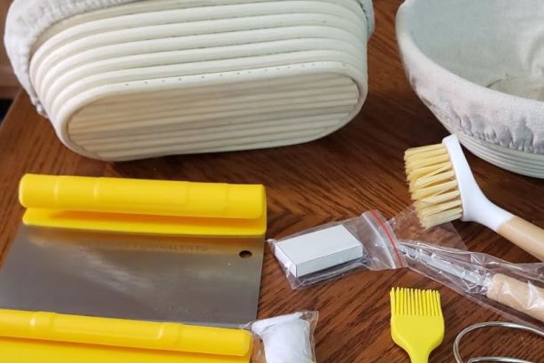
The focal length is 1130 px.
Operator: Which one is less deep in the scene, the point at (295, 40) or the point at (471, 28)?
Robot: the point at (295, 40)
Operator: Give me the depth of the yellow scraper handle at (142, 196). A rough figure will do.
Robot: 28 in
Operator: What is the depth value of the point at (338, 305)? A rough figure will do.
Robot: 26 in
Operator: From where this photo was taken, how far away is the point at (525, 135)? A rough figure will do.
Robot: 27 in
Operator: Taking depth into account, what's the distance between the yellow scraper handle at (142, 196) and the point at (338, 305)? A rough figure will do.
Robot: 6 in
